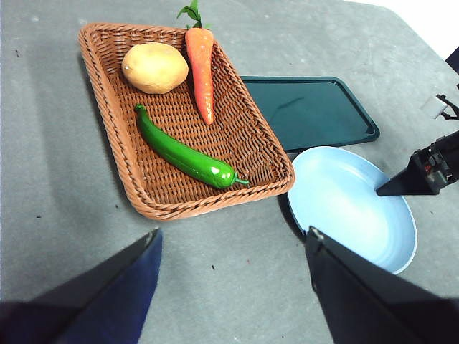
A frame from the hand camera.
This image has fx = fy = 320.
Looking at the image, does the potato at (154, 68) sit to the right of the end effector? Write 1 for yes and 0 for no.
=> 0
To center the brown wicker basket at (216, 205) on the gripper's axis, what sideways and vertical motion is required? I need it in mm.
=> left by 19 mm, then down by 72 mm
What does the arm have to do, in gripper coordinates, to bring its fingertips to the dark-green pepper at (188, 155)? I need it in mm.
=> left by 53 mm, then down by 40 mm, then forward by 239 mm
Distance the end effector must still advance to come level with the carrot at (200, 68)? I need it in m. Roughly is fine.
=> ~0.35 m
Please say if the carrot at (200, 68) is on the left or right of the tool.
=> left
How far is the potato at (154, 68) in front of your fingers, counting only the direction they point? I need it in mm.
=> ~306 mm
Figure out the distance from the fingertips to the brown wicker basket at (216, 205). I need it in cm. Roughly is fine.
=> ~19 cm
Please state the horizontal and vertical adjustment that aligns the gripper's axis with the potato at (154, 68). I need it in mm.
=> left by 99 mm, then up by 51 mm
